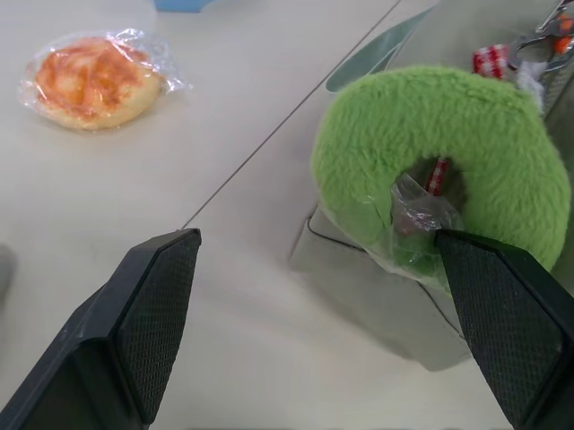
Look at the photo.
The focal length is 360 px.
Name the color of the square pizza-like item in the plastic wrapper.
It's round, not square; orange-red and tan.
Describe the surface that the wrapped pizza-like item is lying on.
A smooth, whitish surface.
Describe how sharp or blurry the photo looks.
Somewhat blurry and soft.
Which has the lower depth value, the point at (439,165) or point (354,380)?
The point at (439,165)
